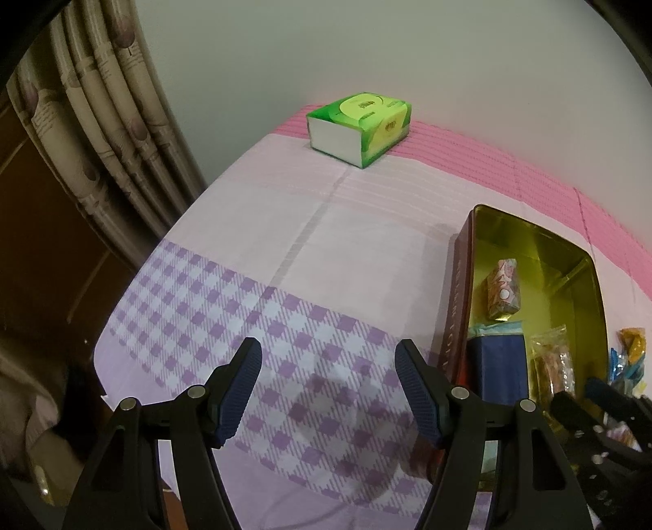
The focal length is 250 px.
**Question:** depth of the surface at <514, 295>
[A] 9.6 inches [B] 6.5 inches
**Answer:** B

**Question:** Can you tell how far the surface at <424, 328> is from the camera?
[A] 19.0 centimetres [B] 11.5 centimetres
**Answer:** A

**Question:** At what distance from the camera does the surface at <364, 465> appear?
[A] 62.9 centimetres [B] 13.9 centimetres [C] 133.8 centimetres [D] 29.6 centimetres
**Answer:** B

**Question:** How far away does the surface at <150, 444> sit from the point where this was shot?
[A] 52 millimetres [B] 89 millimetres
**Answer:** A

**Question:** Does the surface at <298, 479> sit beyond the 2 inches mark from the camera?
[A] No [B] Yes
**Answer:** B

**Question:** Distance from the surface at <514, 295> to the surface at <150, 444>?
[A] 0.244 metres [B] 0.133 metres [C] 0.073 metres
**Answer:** A

